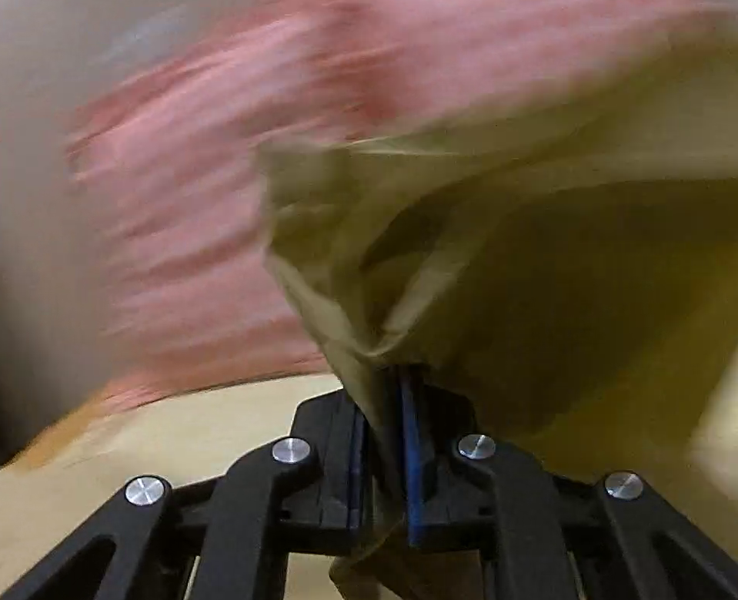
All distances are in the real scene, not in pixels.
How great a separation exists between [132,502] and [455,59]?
19.15 inches

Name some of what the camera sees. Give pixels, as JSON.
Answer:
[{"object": "pants", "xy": [537, 229]}]

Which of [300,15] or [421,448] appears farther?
[300,15]

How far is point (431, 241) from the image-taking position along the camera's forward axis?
0.368ft

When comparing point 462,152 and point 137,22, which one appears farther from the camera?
point 137,22

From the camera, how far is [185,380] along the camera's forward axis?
0.56 metres

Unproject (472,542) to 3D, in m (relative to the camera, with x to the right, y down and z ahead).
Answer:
(0.017, 0.042, 0.072)

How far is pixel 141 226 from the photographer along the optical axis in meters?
0.60

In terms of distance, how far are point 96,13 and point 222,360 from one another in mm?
675

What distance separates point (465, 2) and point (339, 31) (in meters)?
0.17

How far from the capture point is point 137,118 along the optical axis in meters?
0.60

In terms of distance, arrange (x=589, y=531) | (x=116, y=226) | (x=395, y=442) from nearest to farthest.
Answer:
(x=589, y=531)
(x=395, y=442)
(x=116, y=226)

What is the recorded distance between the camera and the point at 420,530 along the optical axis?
7.2cm

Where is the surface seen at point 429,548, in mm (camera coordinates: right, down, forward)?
(10, 43, 74)

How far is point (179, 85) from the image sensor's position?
1.913 ft

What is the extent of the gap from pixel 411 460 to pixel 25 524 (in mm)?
360

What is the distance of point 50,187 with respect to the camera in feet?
2.57

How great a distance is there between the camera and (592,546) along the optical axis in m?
0.07
